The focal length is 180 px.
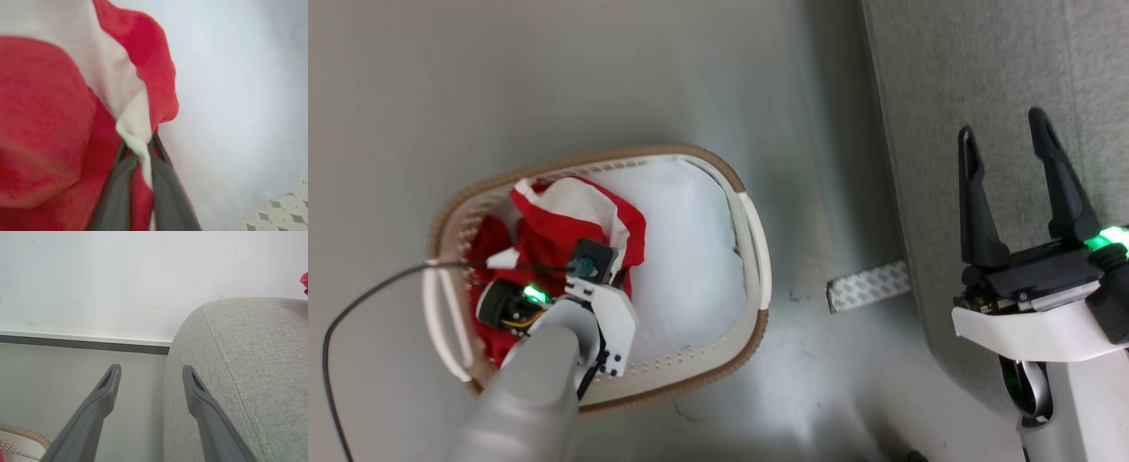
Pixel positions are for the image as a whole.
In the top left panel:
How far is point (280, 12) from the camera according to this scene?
244 mm

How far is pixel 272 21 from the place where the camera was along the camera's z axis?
9.51 inches

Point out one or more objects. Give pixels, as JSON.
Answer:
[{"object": "clothing", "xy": [134, 122]}]

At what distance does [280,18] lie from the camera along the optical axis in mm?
245

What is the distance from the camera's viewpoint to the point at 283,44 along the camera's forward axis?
0.253m

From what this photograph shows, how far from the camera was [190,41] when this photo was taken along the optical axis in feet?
0.449

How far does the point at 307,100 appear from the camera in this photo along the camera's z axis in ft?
0.875

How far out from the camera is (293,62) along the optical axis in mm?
259

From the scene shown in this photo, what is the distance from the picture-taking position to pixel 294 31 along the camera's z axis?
0.253m
